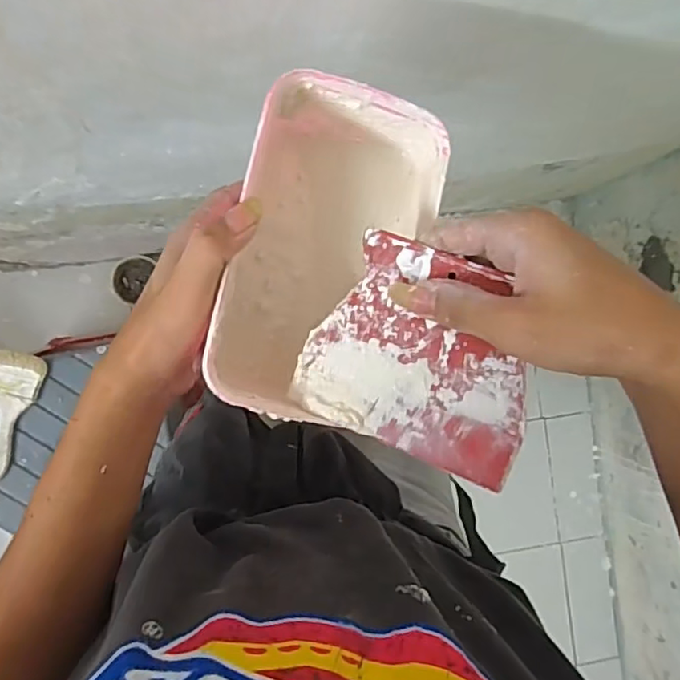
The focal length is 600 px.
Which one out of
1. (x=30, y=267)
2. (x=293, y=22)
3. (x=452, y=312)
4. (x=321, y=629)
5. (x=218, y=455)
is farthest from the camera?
(x=30, y=267)

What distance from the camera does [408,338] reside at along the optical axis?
318 millimetres

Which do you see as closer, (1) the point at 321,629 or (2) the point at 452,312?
(1) the point at 321,629

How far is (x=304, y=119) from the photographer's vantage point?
37.3cm

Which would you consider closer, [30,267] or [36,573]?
[36,573]

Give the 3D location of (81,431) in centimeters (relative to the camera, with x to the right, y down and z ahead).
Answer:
(-14.3, 5.1, 32.8)

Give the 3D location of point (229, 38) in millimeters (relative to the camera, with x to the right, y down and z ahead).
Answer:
(-77, -211, 415)

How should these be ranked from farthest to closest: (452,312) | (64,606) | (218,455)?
(218,455)
(64,606)
(452,312)

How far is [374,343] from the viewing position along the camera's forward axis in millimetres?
324

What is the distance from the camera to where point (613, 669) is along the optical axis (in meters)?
1.487

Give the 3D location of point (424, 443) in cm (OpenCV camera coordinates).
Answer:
(4.5, 5.5, 31.5)

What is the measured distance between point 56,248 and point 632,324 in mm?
1252

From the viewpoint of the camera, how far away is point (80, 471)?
1.081 ft

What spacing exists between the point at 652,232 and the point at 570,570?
0.838 metres

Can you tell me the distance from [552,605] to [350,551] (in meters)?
1.364

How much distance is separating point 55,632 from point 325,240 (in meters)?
0.278

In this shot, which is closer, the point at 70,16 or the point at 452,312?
the point at 452,312

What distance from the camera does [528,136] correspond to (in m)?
0.880

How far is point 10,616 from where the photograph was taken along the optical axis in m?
0.318

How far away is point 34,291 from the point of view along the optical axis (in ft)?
4.394

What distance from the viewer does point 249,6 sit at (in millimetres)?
383

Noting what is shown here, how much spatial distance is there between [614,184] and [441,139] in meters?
1.040

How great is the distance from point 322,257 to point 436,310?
0.396ft
